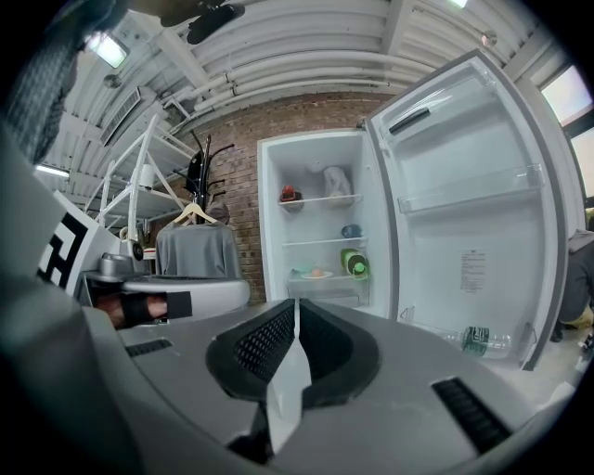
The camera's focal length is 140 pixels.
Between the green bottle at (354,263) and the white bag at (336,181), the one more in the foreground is the green bottle.
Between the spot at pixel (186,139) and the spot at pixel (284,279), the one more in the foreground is the spot at pixel (284,279).
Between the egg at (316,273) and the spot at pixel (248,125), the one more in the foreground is the egg at (316,273).
